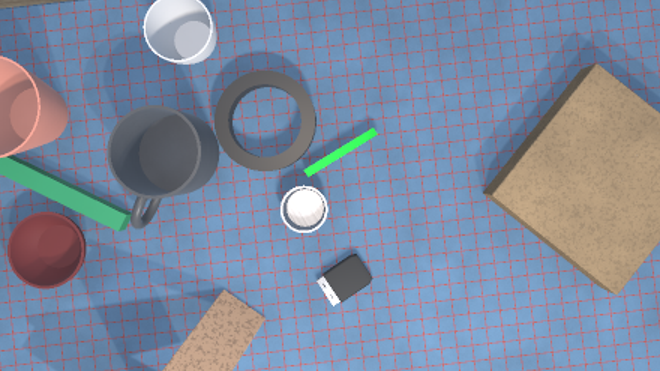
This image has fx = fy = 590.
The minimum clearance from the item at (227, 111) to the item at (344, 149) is 1.3cm.
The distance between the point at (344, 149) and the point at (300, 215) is 8.5cm.
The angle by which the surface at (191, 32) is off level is 0°.
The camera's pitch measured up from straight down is 3°.
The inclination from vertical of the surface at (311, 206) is 90°.
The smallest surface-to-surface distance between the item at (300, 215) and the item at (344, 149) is 1.0cm.
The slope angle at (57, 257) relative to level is 0°.
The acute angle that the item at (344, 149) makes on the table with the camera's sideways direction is 31°.
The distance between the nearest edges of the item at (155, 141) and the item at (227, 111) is 0.5cm.
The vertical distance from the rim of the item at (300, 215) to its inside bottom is 2.0cm.
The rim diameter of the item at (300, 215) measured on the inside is 4.4cm.
